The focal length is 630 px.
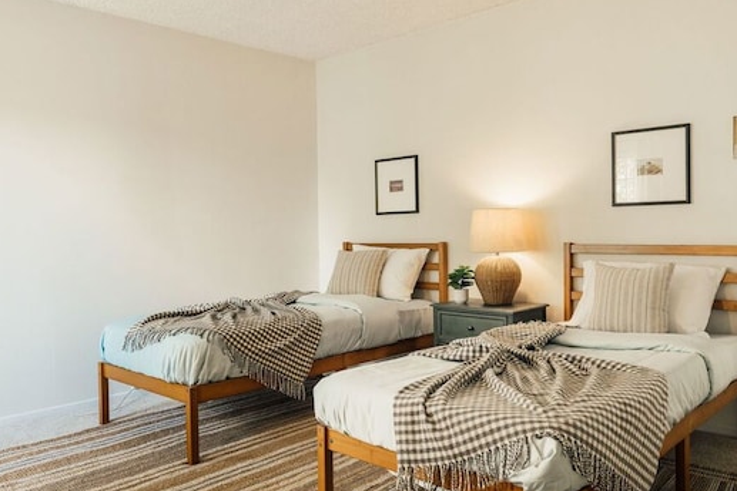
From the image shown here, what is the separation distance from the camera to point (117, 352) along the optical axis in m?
3.60

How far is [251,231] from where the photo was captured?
5.10 meters

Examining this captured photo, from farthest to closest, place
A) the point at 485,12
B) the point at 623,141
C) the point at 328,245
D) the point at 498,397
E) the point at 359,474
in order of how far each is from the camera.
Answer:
the point at 328,245 → the point at 485,12 → the point at 623,141 → the point at 359,474 → the point at 498,397

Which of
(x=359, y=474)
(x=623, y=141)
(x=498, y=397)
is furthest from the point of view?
(x=623, y=141)

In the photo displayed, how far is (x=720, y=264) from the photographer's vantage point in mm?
3183

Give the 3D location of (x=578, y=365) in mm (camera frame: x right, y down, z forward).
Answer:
(805, 460, 2389)

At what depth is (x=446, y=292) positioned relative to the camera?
450 cm

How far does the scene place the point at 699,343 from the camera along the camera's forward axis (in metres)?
2.71

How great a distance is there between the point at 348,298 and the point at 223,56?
2.17 m

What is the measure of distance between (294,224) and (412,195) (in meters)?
1.17

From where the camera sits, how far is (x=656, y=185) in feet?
11.2

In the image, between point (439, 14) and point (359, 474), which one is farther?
point (439, 14)

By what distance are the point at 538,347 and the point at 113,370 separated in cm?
241

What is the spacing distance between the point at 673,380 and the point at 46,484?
2687 mm

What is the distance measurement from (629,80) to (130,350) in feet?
10.3

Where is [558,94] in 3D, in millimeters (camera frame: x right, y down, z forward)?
(1165, -927, 3848)

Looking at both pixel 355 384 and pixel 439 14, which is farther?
pixel 439 14

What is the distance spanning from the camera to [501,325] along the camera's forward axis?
3638mm

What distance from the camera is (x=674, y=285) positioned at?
10.2 feet

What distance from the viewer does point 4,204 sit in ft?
12.7

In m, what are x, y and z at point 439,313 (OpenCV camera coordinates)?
(0.45, 0.43, 3.96)

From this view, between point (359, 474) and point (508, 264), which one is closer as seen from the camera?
point (359, 474)

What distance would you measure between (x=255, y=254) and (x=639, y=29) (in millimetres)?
3189
